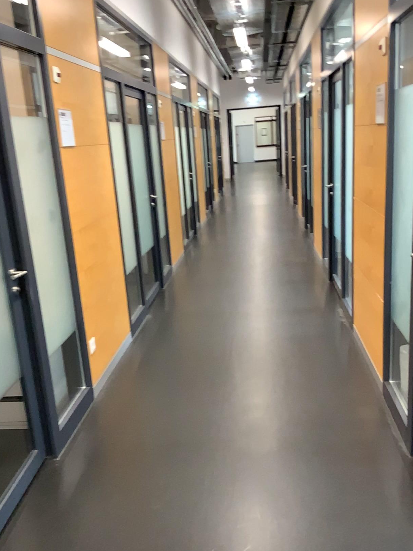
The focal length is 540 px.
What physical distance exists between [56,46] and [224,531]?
267 cm

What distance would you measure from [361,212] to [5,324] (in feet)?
7.35

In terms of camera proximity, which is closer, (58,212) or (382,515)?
(382,515)

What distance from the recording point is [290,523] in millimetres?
2247

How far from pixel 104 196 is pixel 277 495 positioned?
2.45m

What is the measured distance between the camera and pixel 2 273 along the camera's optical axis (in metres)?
2.48

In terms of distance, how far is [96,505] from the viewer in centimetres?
245

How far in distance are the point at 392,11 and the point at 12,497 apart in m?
2.76

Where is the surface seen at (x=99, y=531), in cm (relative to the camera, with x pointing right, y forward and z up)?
(-45, 229, -108)

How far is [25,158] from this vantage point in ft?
9.12

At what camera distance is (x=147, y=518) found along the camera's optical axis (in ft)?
7.69

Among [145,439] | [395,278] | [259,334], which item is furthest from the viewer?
[259,334]

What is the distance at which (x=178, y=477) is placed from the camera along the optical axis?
261 cm

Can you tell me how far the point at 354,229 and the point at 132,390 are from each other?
180 cm

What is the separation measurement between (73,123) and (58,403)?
1700 mm

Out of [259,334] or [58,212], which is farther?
[259,334]

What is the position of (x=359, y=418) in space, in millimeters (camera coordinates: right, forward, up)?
(851, 3010, -797)

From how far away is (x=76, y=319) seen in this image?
317 centimetres

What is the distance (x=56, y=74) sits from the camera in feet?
10.1

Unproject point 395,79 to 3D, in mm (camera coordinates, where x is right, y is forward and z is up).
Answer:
(796, 2284, 826)

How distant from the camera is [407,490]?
7.84 feet

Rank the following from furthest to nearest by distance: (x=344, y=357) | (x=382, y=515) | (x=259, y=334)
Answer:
1. (x=259, y=334)
2. (x=344, y=357)
3. (x=382, y=515)

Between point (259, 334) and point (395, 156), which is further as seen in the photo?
point (259, 334)
